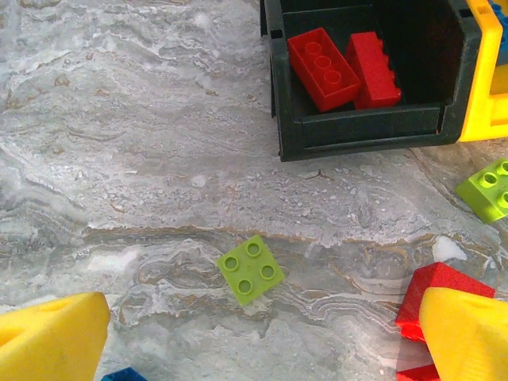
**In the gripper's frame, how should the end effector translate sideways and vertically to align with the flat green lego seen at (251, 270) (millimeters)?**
left: 6mm and down: 54mm

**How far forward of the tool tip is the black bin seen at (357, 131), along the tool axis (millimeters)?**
132mm

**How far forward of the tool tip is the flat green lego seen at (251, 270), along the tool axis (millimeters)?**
82mm

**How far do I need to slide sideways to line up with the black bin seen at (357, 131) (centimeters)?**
right: 6.2cm

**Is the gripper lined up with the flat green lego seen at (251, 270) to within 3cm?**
no

